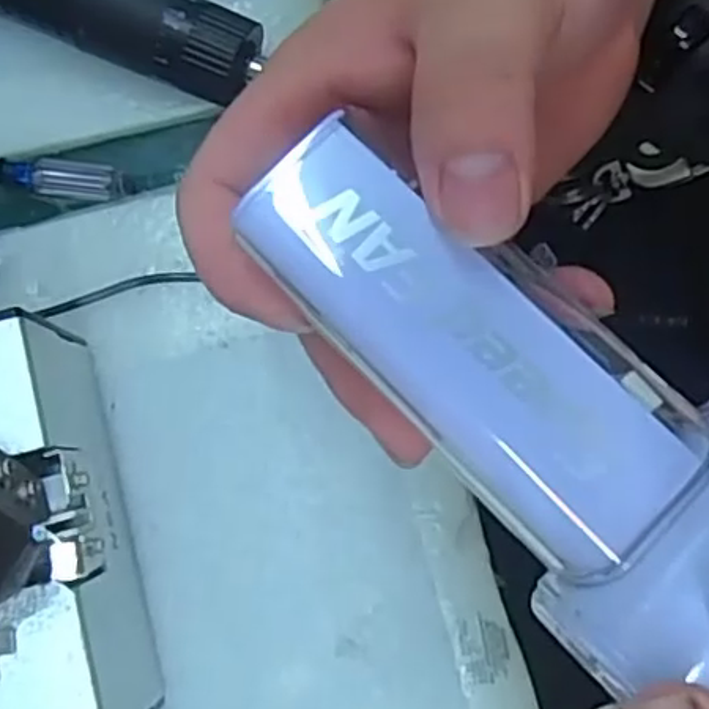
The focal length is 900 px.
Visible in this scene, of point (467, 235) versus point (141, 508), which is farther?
point (141, 508)

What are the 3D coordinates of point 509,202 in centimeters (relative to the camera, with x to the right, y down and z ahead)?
(2.9, -2.9, 17.0)

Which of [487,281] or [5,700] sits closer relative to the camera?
[487,281]

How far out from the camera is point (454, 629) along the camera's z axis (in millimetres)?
314

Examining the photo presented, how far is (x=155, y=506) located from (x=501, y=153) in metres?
0.199

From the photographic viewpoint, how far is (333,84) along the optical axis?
0.672 feet

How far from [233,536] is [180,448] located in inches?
1.41

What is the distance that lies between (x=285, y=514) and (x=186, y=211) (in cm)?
14.1

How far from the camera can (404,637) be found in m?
0.313

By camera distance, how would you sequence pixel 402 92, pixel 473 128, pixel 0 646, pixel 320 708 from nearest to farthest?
pixel 473 128
pixel 402 92
pixel 0 646
pixel 320 708

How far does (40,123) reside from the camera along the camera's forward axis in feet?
1.125

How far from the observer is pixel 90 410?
1.043ft

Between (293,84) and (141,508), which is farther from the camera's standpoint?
(141,508)

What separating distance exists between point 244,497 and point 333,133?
0.566 ft

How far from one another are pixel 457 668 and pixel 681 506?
0.538ft

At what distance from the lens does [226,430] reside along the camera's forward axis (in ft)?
1.062

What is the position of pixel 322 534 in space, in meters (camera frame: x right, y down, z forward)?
(-0.012, 0.062, 0.320)

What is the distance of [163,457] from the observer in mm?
320

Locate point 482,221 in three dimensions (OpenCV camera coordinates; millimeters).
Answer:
(24, -25, 170)

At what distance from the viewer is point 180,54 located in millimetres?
308

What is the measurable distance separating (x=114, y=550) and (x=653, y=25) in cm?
22.7

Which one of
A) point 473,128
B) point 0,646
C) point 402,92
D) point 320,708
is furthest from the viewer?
point 320,708

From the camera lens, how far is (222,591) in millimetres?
315
